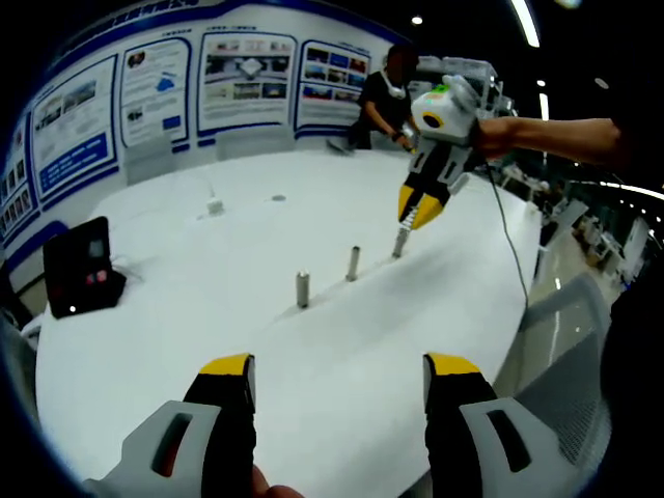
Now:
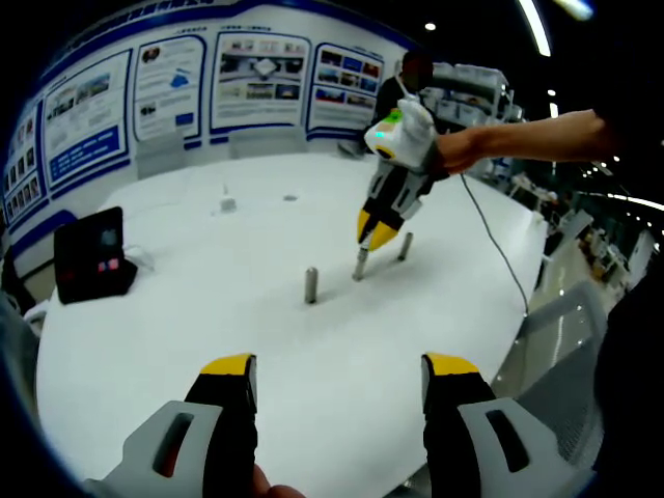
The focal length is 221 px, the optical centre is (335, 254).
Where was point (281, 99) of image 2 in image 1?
[268, 98]
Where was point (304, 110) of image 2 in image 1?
[291, 108]
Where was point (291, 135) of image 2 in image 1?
[278, 134]
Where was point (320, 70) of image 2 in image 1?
[306, 67]
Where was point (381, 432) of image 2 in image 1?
[382, 439]
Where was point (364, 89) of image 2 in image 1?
[351, 85]
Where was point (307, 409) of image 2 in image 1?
[305, 419]
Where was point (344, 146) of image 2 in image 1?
[333, 143]
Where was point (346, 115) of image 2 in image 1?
[333, 112]
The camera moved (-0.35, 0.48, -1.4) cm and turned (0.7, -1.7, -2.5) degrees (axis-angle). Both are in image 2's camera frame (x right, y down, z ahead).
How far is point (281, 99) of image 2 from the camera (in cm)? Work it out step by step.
Same point in image 1: (268, 98)
Lens distortion: too large to triangulate
Estimated depth ~ 173.8 cm
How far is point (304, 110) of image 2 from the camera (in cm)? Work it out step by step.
Same point in image 1: (291, 108)
Lens distortion: too large to triangulate
Estimated depth ~ 194.1 cm
